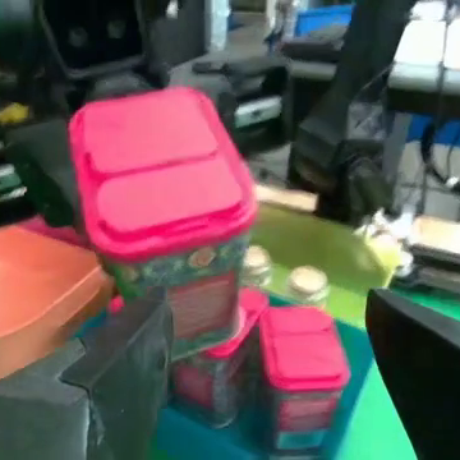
(1) How far must the end effector travel sideways and vertically to aim directly at the red-lidded spice tin seen at (x=307, y=369) (cm)? A rough figure will do.
Solution: Depth aside, aligning with the red-lidded spice tin seen at (x=307, y=369) needs a move of 3 centimeters to the right and 11 centimeters down.
(2) side-to-side offset of the red spice tin seen at (x=161, y=171) from fingertips
Measure in cm. A rough figure will do.
Solution: The left/right displacement of the red spice tin seen at (x=161, y=171) relative to the tool tip is 3 centimeters to the left.
(3) fingertips to the red-lidded spice tin seen at (x=307, y=369), forward component along the tool axis only (cm)? A rough figure will do.
Solution: Depth-wise, along the approach, the red-lidded spice tin seen at (x=307, y=369) lies in front of the fingers by 10 centimeters.
(4) Estimate how far from the lens the red spice tin seen at (x=161, y=171) is. Measure in cm. A rough figure will do.
Solution: The depth of the red spice tin seen at (x=161, y=171) is 12 centimeters.
